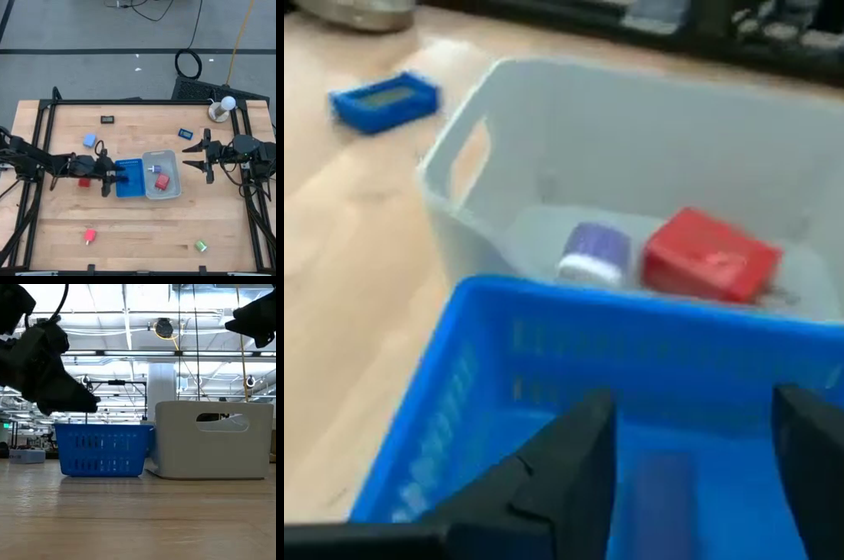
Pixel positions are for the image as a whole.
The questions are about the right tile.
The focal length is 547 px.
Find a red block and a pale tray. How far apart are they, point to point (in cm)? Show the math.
Red block: at (711, 252), depth ~ 25.5 cm
Pale tray: at (520, 115), depth ~ 26.7 cm
Offset across the image ~ 11.5 cm
Depth offset = 26.7 - 25.5 = 1.2 cm
Straight-line distance = sqrt(offset across the image**2 + depth offset**2) = sqrt(11.5**2 + 1.2**2) = 11.6 cm
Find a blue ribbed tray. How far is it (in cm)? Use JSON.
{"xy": [553, 362], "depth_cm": 19.4}
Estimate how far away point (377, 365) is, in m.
0.22
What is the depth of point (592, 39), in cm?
52.2
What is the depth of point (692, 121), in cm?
27.8
